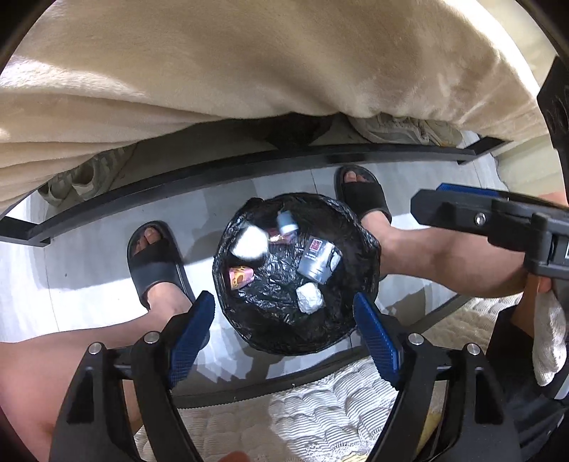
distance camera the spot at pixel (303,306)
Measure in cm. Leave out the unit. 42.2
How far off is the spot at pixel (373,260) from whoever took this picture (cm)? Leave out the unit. 31.9
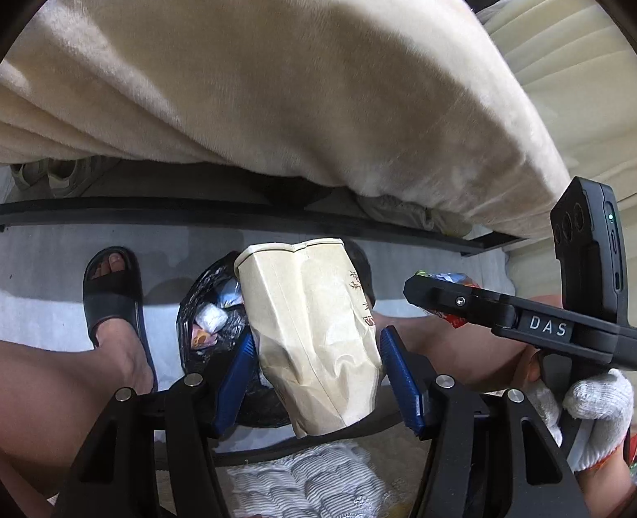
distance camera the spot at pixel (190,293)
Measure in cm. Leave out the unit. 28.9
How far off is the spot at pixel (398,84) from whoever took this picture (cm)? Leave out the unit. 12.0
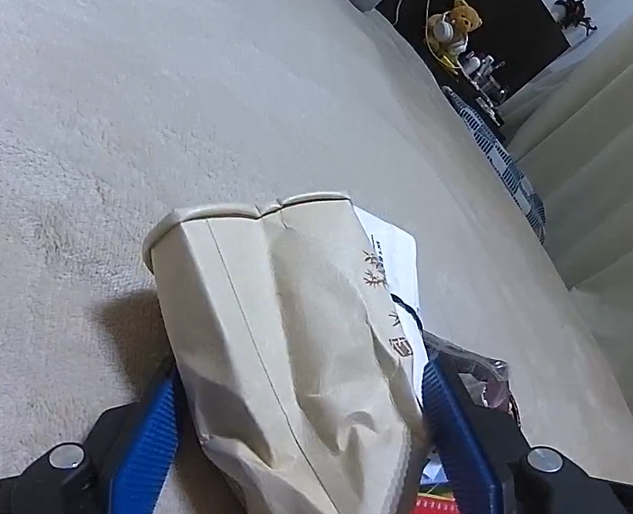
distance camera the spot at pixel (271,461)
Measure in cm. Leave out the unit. 9.4
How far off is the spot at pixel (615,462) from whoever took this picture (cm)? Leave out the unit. 45.8
